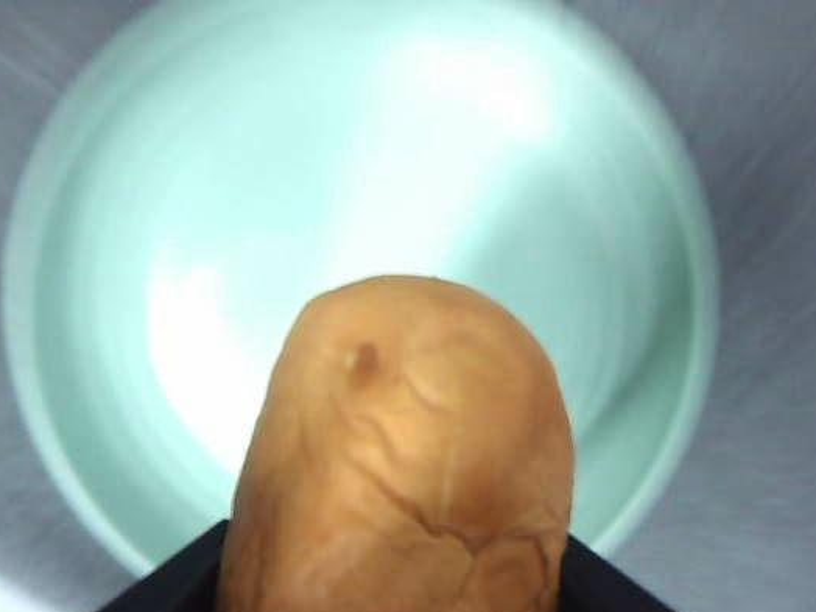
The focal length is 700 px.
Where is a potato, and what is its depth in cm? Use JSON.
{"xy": [394, 544], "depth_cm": 9.2}
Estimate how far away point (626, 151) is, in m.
0.212
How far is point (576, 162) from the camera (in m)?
0.219
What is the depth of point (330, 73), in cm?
21.7
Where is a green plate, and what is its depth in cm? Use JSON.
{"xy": [249, 156], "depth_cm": 22.0}
